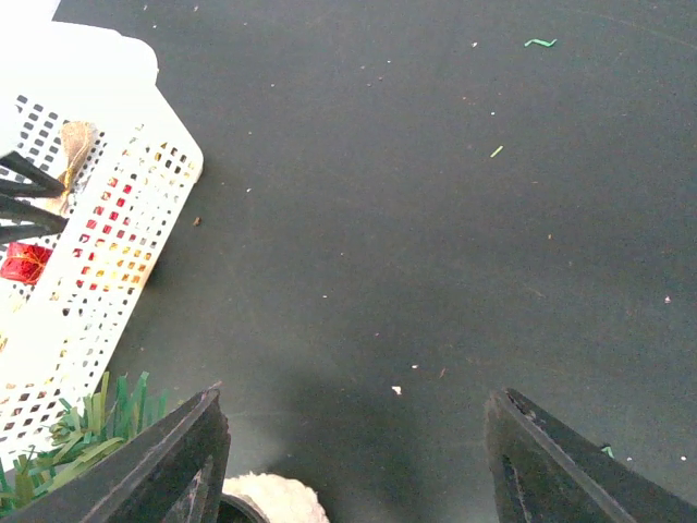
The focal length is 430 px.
**Question:** Give the coordinates of the red foil gift relative to where the fingertips meet when the gripper is closed, in centimetres, camera axes x forward, y left, z up.
**Answer:** (28.7, 29.2, 3.4)

